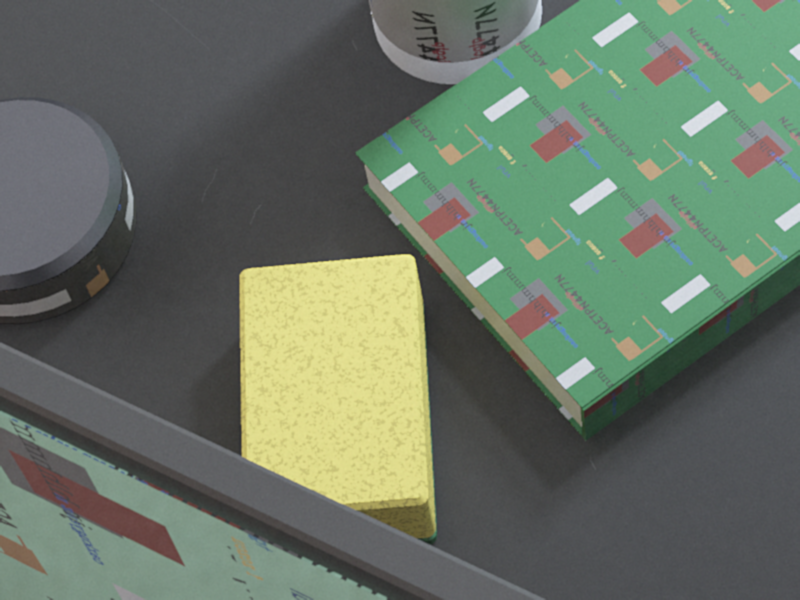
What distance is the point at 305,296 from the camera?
80.3cm

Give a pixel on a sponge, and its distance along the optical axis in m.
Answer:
(341,385), 0.785 m

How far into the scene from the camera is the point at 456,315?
83.8 cm

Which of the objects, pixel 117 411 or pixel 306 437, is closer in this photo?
pixel 117 411

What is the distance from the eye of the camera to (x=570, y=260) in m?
0.81

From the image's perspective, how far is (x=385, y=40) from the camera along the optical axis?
88.6 centimetres

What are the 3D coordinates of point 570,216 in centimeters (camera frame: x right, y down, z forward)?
(6.2, -3.1, 82.3)

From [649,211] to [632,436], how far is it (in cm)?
8.3

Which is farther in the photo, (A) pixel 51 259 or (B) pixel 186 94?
(B) pixel 186 94

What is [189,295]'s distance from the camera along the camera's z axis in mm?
853

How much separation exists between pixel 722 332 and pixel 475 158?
0.11 meters

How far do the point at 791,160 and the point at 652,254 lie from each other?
0.06 metres

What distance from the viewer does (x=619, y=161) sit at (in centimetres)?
83.2

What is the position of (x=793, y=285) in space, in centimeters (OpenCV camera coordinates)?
(14.5, -0.5, 82.6)

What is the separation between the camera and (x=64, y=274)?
0.83 m

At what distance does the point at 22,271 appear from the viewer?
825mm

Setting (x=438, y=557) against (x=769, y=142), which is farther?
(x=769, y=142)
